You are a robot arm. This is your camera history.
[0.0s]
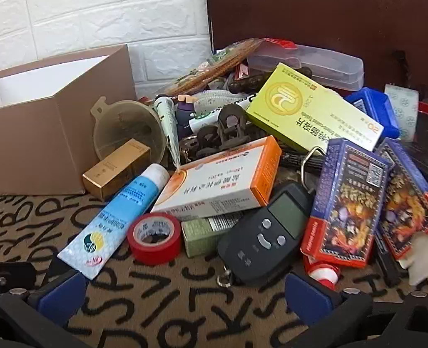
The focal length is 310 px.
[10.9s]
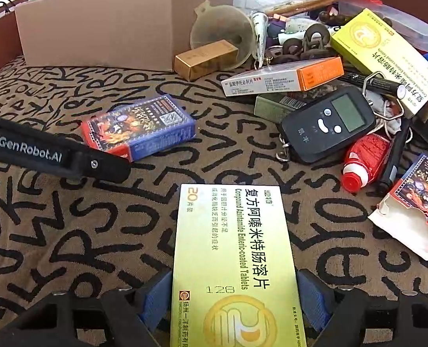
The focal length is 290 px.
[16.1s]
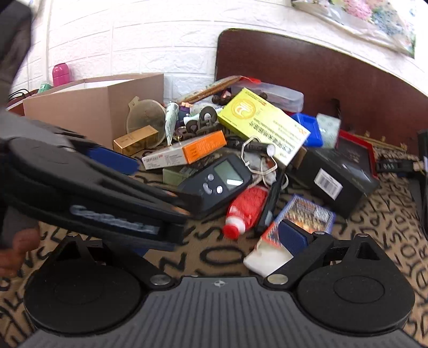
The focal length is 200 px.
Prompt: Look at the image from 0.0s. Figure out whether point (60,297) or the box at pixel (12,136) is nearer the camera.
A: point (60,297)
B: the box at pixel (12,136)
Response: A

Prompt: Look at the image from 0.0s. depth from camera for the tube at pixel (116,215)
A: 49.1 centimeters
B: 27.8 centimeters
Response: B

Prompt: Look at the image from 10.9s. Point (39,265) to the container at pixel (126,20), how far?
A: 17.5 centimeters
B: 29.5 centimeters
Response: B

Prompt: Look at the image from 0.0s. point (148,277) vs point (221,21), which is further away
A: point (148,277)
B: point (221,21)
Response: B

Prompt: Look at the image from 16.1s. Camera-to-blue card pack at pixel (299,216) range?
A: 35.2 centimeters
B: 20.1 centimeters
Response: B

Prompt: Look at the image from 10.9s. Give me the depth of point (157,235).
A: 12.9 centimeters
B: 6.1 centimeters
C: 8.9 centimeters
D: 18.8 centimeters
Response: D

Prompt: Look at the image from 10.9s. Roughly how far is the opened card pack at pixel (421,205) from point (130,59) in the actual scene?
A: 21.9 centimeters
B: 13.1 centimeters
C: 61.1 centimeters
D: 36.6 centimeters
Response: D

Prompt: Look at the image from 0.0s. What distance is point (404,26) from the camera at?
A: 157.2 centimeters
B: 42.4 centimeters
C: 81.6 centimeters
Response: B

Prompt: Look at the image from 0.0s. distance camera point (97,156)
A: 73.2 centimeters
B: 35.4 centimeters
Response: B

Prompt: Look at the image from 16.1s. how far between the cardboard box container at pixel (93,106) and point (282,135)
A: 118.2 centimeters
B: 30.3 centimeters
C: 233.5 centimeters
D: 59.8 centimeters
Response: B

